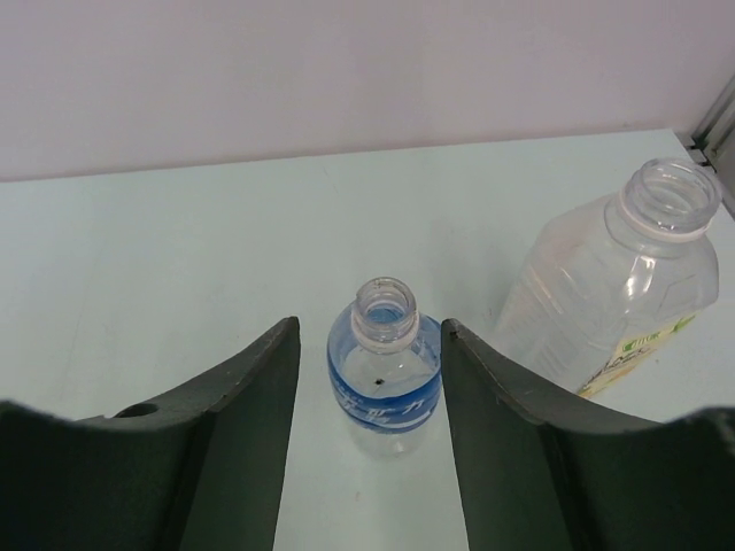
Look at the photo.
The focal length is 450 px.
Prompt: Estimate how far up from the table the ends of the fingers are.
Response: about 23.4 centimetres

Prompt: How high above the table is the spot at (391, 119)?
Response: about 3.6 centimetres

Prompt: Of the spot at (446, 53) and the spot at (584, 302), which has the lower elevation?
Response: the spot at (446, 53)

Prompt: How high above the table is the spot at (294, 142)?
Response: about 1.6 centimetres

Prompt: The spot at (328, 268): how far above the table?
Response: about 0.0 centimetres

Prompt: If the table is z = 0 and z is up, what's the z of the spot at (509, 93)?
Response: about 5.8 centimetres

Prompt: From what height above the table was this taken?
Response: about 36.8 centimetres

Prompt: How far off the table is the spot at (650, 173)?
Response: about 21.9 centimetres

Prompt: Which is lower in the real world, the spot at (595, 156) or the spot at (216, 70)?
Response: the spot at (595, 156)

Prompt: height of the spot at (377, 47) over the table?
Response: about 12.3 centimetres

